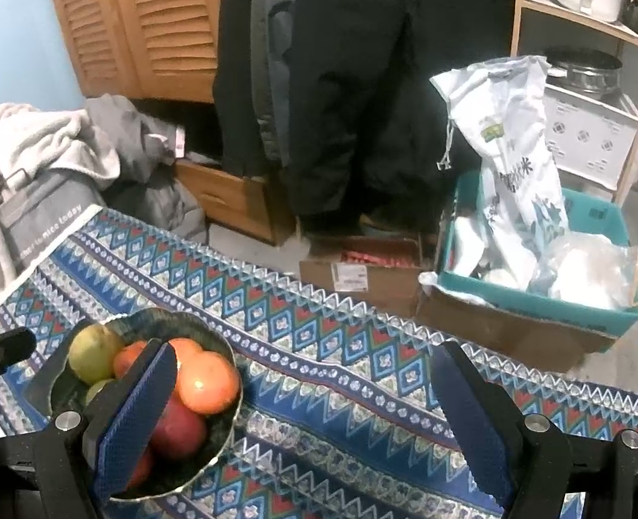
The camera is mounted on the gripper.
### So how far away from us is the bowl at (224, 437) in this picture in meters?
I'd say 0.316 metres.

### What's the 3D distance point (87, 87) to the bowl at (224, 437) in meters?
1.203 metres

### is point (216, 236) more distant from the lens than point (200, 277)
Write 1 for yes and 0 for no.
1

### Tell me the distance from the viewpoint to point (25, 279). Use meters.
0.505 metres from the camera.

### depth of point (87, 87) relative to point (50, 257), how much more
Use meters.
Around 0.440 metres deeper.

### please estimate depth for point (134, 221)
Use meters.
Depth: 0.590 metres.

### what depth is point (444, 141) at
Use meters.
About 0.542 metres from the camera.

